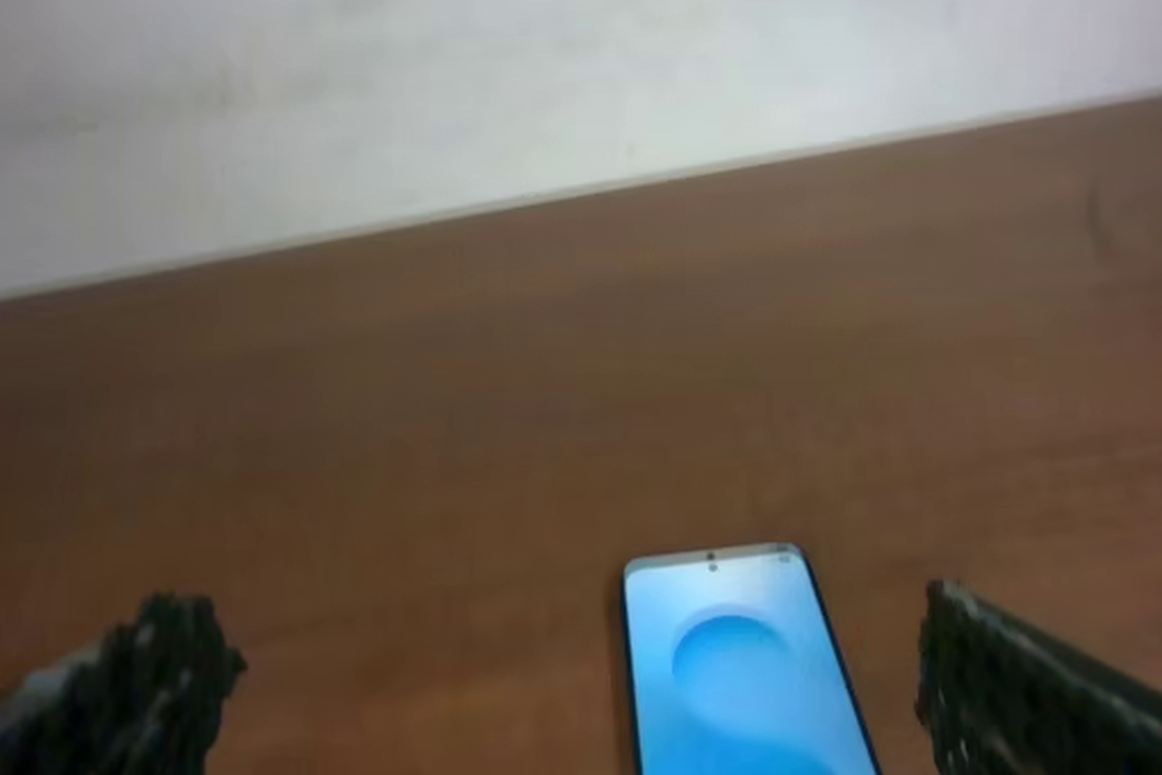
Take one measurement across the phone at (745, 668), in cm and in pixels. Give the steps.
True size ≈ 7.6 cm
Opposite edges: (629, 681), (842, 659)
Apparent size = √((842 - 629)² + (681 - 659)²) = 214 px
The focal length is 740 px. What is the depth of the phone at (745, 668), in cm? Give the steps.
Distance from the camera = focal length × true size / apparent size = 740 × 7.6 / 214 = 26.3 cm
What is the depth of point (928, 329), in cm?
41.5
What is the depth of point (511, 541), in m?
0.327
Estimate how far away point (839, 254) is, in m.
0.493
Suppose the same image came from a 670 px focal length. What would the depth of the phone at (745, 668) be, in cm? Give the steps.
Distance from the camera = focal length × true size / apparent size = 670 × 7.6 / 214 = 23.8 cm
